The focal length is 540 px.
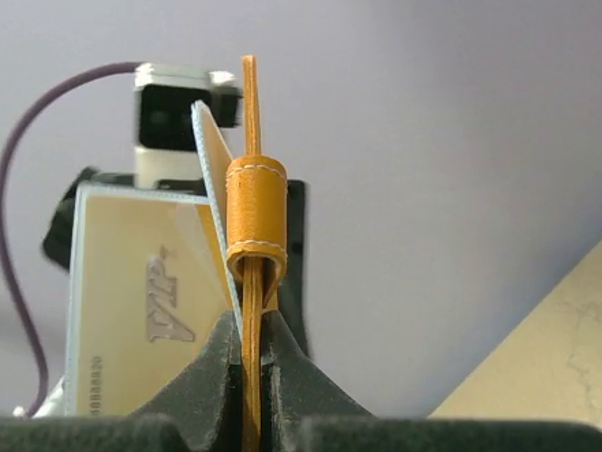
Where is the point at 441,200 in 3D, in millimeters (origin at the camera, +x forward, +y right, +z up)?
(694, 175, 31)

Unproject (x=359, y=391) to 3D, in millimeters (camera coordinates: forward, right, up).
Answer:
(735, 80, -228)

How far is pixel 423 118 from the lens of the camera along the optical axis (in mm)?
673

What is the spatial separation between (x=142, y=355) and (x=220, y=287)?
1.50 inches

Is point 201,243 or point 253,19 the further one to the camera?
point 253,19

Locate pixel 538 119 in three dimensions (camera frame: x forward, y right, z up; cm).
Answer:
(68.8, 28.9, 12.9)

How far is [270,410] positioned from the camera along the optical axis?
8.3 cm

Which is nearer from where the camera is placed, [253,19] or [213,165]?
[213,165]

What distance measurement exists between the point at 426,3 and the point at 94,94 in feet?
1.309

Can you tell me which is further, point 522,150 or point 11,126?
point 522,150

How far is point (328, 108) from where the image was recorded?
2.156 feet

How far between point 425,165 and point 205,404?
0.634 metres

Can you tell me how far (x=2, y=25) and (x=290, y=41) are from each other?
0.329 meters

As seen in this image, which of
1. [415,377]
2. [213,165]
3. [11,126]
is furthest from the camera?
[415,377]

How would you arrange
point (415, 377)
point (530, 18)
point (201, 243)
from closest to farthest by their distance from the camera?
point (201, 243)
point (530, 18)
point (415, 377)

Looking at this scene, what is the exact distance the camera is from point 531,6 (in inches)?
26.09

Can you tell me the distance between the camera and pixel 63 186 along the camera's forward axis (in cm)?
63.5

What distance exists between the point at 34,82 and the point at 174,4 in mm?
185

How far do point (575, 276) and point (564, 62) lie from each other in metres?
0.258

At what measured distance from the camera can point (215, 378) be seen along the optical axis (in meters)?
0.093

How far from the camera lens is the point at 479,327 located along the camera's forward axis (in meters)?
0.732

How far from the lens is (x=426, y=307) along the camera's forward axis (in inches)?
28.35

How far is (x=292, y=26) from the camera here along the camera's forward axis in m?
0.635
